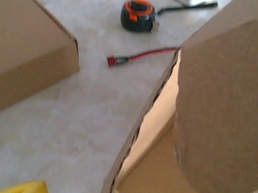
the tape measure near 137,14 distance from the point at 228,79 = 349 millimeters
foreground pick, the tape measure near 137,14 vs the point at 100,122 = the point at 100,122
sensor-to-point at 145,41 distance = 404 millimeters
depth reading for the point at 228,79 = 62 millimeters
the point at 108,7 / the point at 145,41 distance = 110 millimeters
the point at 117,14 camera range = 443 millimeters
